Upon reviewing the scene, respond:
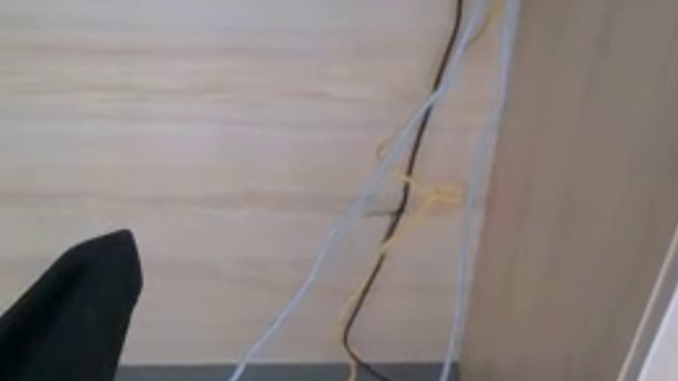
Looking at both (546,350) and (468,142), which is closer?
(546,350)

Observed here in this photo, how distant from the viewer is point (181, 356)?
1257 mm

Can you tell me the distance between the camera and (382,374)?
122.2 cm

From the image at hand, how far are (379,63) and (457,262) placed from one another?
0.999 ft

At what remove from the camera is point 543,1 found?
800 millimetres

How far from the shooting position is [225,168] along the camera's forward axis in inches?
41.11

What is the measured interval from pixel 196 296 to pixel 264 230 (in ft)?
0.51

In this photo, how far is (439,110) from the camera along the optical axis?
97.7cm

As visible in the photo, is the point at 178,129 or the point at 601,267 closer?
the point at 601,267

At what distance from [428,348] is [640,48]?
75.6 centimetres

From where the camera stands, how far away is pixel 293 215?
1.08 meters

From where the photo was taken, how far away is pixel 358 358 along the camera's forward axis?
4.100 feet

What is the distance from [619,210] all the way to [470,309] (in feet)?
1.94

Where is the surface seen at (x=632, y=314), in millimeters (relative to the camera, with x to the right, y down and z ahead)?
(185, 79, 531)

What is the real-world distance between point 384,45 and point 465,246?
30.0 centimetres

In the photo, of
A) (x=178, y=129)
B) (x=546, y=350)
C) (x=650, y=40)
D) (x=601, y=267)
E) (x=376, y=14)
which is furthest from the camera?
(x=178, y=129)

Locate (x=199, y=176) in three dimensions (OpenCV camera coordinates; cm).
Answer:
(-16.0, -1.1, 105.4)

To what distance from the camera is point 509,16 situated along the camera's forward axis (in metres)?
0.89

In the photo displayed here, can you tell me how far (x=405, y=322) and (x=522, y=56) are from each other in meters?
0.46

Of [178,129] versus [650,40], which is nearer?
[650,40]

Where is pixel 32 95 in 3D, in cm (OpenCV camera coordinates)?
(-32.5, -9.7, 99.3)

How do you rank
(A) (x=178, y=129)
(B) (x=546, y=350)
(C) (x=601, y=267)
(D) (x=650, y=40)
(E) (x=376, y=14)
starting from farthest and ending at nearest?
(A) (x=178, y=129), (E) (x=376, y=14), (B) (x=546, y=350), (C) (x=601, y=267), (D) (x=650, y=40)

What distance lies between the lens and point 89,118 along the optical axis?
3.314 ft
